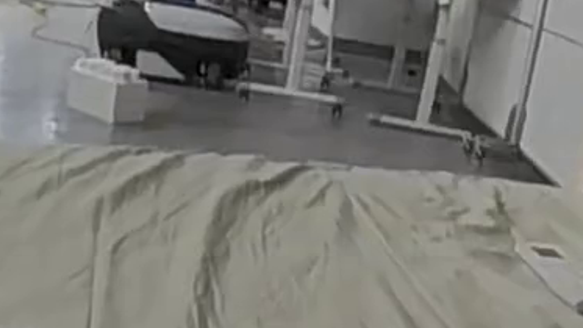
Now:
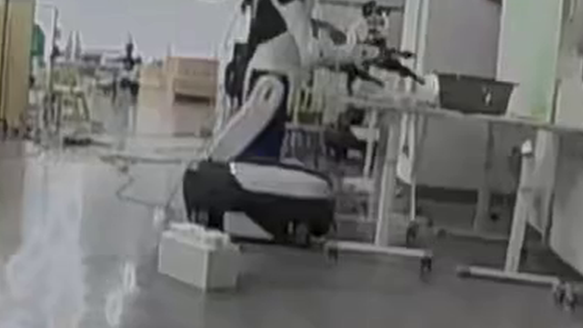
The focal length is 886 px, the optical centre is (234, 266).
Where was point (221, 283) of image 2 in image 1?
[128, 117]
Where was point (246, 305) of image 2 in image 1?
[151, 137]
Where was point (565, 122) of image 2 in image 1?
out of view
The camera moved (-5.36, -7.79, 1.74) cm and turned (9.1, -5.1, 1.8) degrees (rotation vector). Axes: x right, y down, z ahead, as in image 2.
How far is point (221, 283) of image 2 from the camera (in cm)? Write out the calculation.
Same point in image 1: (128, 117)
Lens distortion: small
Without the rotation = (128, 117) rotated by (-9.1, 5.1, -1.8) degrees = (206, 262)
Parallax in y = 262 - 283 = -21 px
Pixels from centre = 262 - 266 = -4 px
Depth = (focal length · move down - pixels from centre · move ahead) / parallax = (886 · (-7.79) - (-4) · 1.74) / (-21) = (-6901.94 - (-6.96)) / (-21) = -6894.98 / (-21) = 328.3 cm
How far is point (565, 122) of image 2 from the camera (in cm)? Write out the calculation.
Same point in image 1: out of view, so can't triangulate
Depth by eye ≈ 354.8 cm
